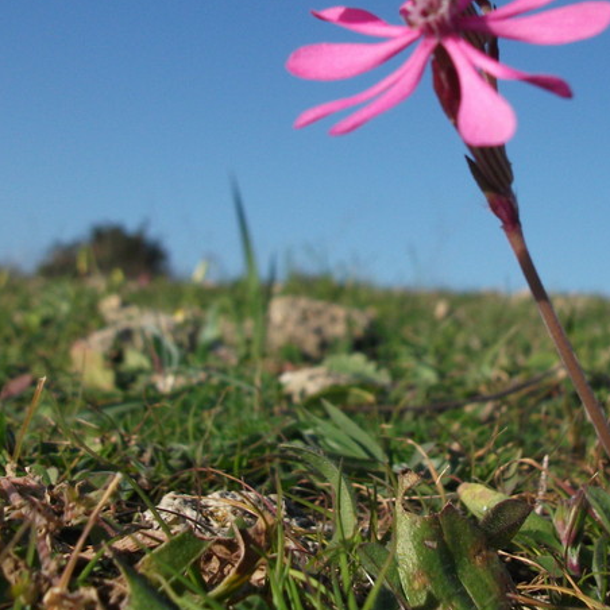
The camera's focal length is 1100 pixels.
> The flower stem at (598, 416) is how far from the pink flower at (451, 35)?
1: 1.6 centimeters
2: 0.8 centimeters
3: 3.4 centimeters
3
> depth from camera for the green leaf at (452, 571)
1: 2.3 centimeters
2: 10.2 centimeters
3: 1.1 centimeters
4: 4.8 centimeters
2
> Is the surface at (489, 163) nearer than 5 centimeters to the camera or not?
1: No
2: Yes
1
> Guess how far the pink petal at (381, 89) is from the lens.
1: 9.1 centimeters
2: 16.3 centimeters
1
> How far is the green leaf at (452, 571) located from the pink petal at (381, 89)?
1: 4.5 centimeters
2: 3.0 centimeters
1
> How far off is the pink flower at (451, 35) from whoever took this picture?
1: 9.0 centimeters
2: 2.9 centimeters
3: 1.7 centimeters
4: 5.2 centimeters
1
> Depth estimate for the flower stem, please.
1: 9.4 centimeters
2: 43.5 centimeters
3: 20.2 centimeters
1
